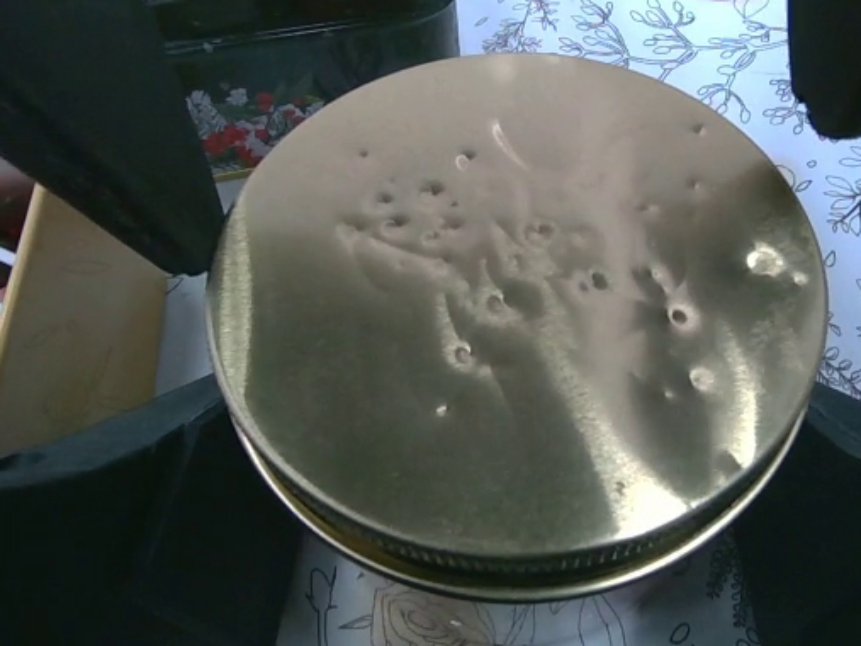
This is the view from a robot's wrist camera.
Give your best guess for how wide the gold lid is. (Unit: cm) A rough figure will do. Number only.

8

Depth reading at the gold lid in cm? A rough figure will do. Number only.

8

